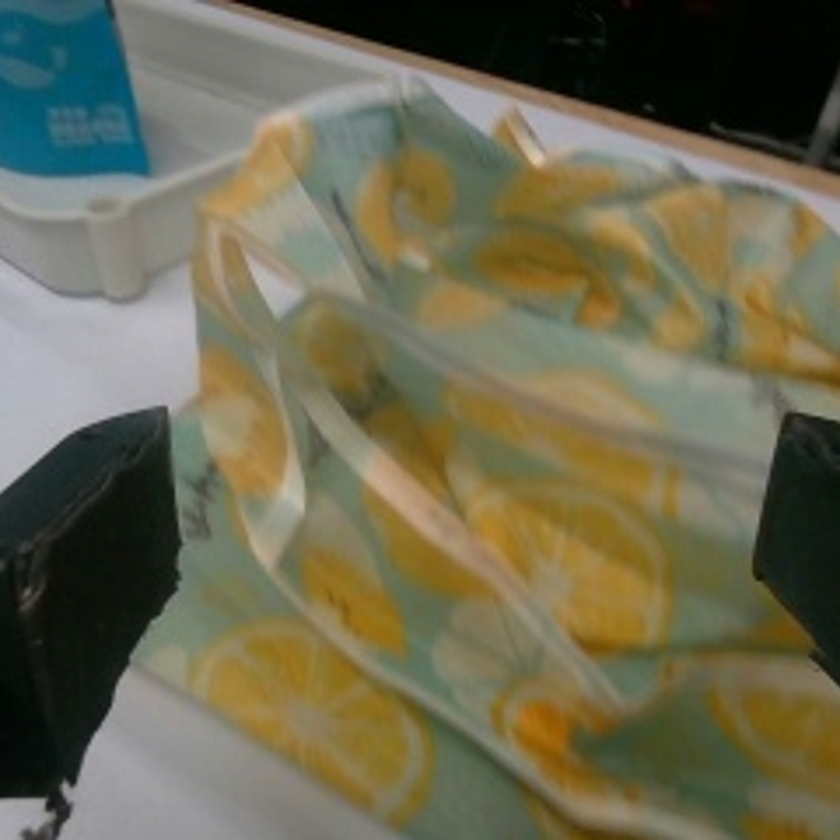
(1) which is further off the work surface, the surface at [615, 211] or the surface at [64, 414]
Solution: surface at [615, 211]
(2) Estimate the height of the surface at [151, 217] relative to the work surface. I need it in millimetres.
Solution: 32
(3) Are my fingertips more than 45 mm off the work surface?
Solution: yes
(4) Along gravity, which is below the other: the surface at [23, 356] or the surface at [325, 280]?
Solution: surface at [23, 356]
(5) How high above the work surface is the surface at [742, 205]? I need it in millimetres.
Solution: 44
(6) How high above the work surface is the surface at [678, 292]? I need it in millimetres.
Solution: 35
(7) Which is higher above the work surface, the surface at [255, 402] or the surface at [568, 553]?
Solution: surface at [255, 402]
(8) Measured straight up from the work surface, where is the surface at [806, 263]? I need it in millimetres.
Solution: 35
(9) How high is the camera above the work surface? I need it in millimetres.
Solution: 165
